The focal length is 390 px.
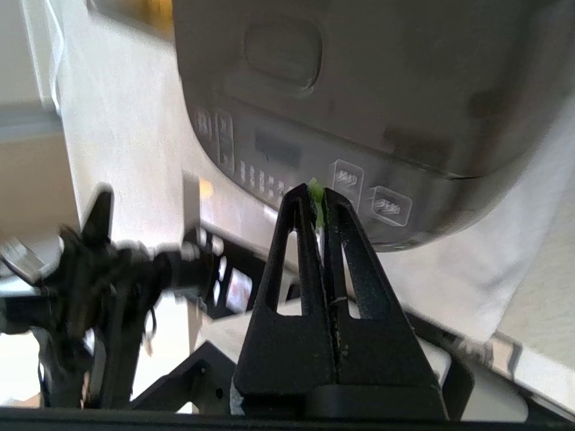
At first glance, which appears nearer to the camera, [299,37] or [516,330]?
[299,37]

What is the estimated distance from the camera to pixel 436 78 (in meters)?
0.176

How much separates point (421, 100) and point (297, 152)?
89 millimetres

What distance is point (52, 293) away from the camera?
556mm

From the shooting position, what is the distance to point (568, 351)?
35.3cm

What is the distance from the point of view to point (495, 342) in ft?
1.310

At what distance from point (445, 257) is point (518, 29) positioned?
290 millimetres

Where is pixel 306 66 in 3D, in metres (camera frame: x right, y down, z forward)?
(0.011, -0.086, 0.223)

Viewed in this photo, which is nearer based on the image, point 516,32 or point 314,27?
point 516,32

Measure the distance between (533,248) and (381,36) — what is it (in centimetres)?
26.3

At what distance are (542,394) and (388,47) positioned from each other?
1.251 feet

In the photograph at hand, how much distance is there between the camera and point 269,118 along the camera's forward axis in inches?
10.25

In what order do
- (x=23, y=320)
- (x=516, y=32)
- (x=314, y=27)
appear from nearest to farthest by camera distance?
(x=516, y=32) < (x=314, y=27) < (x=23, y=320)

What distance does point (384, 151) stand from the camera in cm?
20.4

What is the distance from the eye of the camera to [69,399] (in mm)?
595

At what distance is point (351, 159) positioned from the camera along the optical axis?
0.220m

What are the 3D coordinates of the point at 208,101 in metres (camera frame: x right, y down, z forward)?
(-0.062, -0.090, 0.302)
